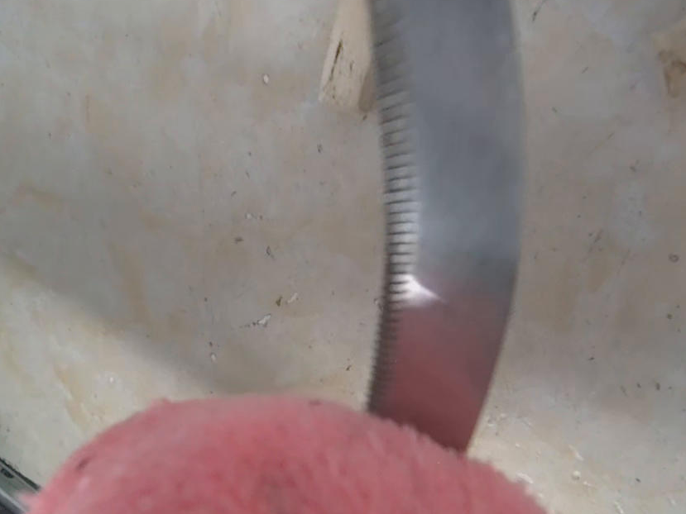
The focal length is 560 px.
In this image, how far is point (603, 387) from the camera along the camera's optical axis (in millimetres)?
227

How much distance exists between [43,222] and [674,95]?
36.1cm

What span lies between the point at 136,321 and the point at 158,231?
0.057 m

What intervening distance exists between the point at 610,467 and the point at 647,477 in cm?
1.4

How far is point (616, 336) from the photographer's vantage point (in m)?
0.225

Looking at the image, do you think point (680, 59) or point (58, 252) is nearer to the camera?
point (680, 59)

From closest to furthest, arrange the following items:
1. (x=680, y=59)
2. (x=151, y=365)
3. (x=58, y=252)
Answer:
(x=680, y=59) < (x=151, y=365) < (x=58, y=252)

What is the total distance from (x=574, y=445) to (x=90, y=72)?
0.327 meters

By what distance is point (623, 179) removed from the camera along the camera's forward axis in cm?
22.3

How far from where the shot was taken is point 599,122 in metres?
0.226

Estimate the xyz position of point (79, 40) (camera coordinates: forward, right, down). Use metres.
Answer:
(0.349, -0.158, -0.118)

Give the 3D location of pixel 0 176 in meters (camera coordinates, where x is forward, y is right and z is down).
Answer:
(0.392, -0.239, -0.049)

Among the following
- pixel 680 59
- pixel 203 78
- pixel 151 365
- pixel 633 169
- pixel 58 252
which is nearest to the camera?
pixel 680 59

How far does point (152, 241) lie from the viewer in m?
0.333

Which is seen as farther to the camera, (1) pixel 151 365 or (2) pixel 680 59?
(1) pixel 151 365

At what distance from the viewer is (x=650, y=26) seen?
0.219 meters

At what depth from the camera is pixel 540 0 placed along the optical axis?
0.770 feet

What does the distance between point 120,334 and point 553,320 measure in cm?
26.0

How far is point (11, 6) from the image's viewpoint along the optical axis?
14.79 inches

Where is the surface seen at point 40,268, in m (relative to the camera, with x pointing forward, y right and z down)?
(0.380, -0.208, 0.010)

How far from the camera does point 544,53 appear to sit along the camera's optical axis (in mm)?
234
